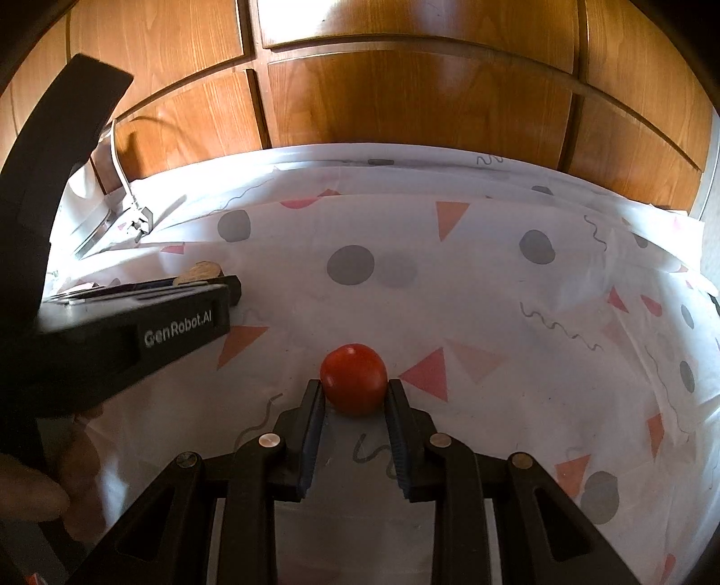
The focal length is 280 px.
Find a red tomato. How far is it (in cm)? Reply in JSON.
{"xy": [353, 374], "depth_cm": 10.9}
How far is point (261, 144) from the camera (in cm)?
29.4
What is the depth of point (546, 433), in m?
0.099
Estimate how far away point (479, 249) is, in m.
0.174
